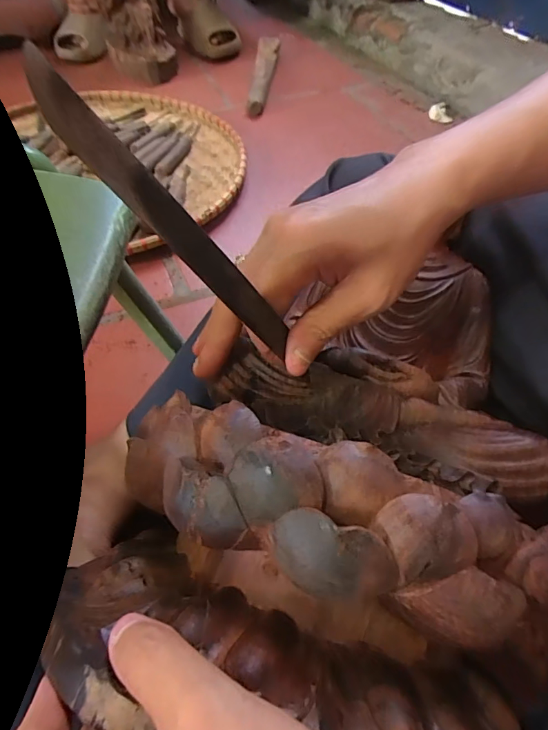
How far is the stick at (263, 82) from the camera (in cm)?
96.4
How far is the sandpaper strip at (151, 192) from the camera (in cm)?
16.7
